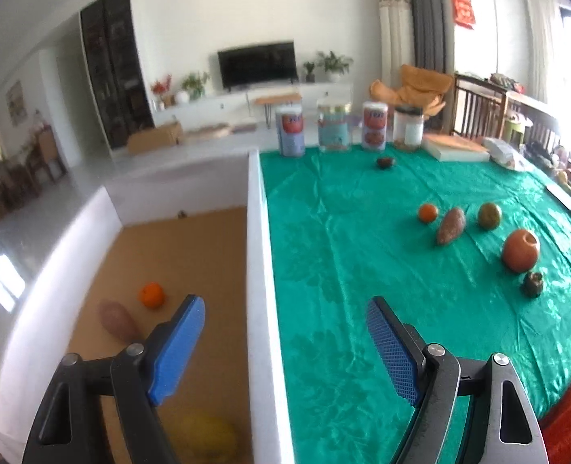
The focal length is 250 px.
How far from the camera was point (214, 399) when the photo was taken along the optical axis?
7.44 inches

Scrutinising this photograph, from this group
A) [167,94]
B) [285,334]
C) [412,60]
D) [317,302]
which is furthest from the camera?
[167,94]

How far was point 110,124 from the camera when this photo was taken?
2458 millimetres

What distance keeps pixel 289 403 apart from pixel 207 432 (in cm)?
8.2

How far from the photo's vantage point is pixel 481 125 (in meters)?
1.64

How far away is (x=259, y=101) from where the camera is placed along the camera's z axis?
241.2cm

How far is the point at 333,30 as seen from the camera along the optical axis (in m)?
2.15

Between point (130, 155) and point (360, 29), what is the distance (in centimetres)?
316.5

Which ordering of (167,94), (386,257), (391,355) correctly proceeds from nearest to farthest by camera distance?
1. (391,355)
2. (386,257)
3. (167,94)

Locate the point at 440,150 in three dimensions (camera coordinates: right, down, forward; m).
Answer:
(0.404, -0.213, 0.536)

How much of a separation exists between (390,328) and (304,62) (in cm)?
306.3

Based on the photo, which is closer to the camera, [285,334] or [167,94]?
[285,334]

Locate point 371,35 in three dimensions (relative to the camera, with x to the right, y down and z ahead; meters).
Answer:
(1.034, -2.355, 2.178)

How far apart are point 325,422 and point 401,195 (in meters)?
0.39

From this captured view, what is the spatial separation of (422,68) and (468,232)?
2.76m

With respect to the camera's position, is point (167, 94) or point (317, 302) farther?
point (167, 94)

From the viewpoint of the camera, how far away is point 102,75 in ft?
6.65

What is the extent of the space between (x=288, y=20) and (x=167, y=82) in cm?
160.6

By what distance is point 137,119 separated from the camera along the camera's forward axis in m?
2.50

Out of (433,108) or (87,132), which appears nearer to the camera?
(433,108)

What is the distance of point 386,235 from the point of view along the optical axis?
13.82 inches

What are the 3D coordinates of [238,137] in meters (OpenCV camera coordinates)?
(-0.479, -0.961, 2.376)

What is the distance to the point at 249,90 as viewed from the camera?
247.6 cm
